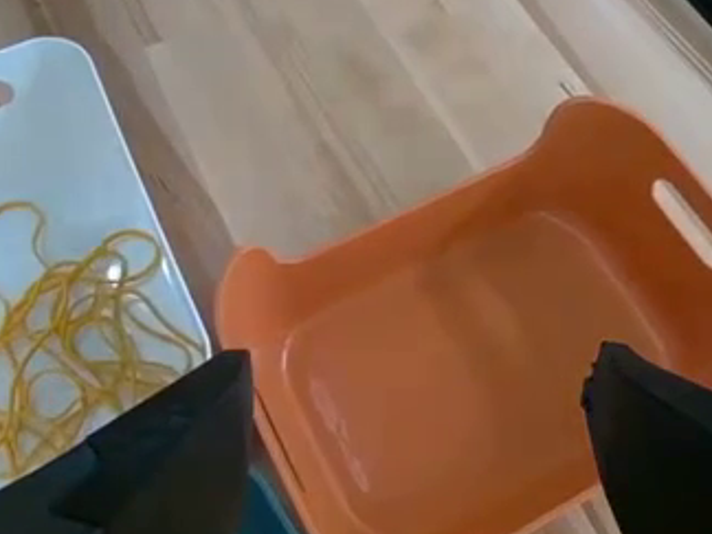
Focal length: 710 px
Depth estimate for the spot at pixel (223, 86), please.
419 mm
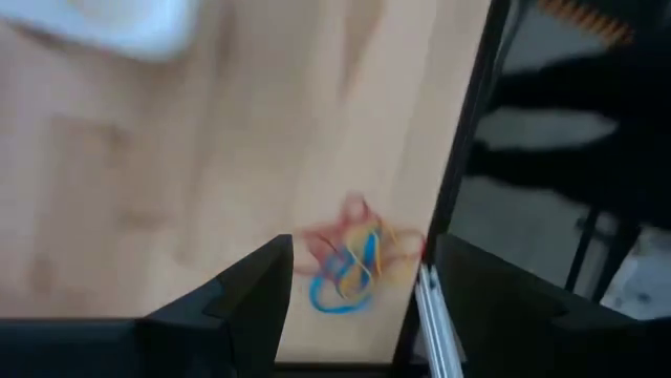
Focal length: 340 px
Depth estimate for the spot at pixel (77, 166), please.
233 mm
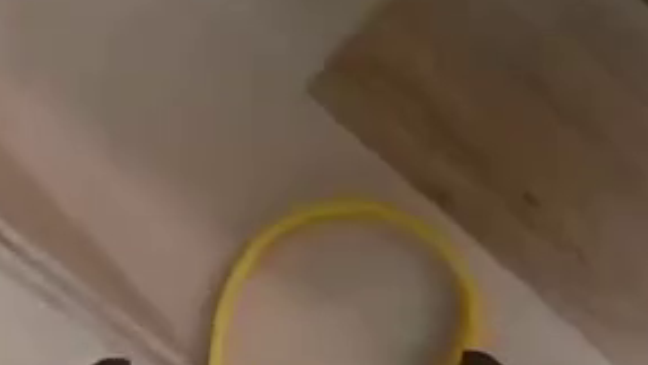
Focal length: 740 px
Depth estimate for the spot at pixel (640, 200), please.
111 mm
